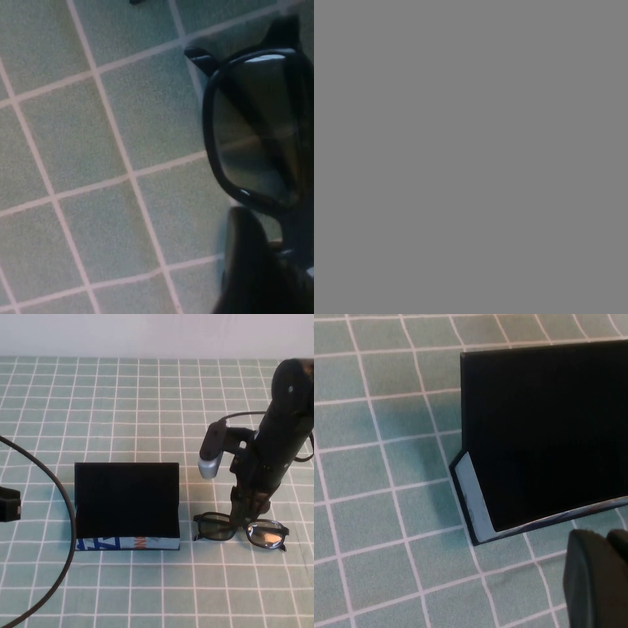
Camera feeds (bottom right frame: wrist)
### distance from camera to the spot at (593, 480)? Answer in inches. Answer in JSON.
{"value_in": 12.4}

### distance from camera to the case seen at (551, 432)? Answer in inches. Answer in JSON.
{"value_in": 12.0}

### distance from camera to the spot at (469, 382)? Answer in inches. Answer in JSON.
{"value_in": 10.2}

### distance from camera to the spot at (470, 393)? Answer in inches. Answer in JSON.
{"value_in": 10.4}

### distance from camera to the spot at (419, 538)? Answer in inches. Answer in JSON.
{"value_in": 11.5}

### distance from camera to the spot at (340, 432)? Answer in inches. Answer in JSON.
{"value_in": 12.1}

